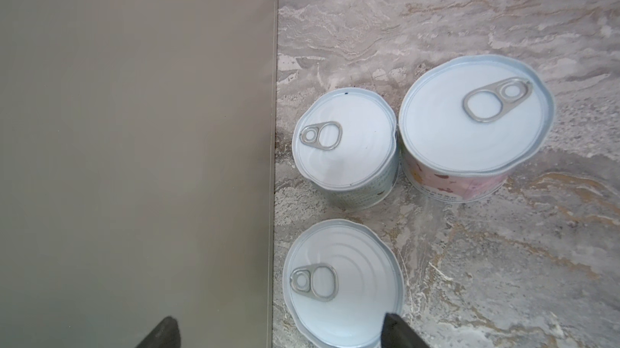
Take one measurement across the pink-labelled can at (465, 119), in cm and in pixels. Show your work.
True span ≈ 7.4 cm
Edges: (423, 75), (513, 168)
Apparent span = √((513 − 423)² + (168 − 75)²) = 129 px
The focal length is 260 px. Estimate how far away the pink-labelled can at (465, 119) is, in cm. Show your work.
Depth = focal length × true span ÷ apparent span = 260 × 7.4 ÷ 129 = 14.9 cm
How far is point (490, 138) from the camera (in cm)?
14.6
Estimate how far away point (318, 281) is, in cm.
16.7
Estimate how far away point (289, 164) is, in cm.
27.1
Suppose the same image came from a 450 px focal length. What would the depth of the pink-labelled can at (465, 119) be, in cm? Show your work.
Depth = focal length × true span ÷ apparent span = 450 × 7.4 ÷ 129 = 25.8 cm
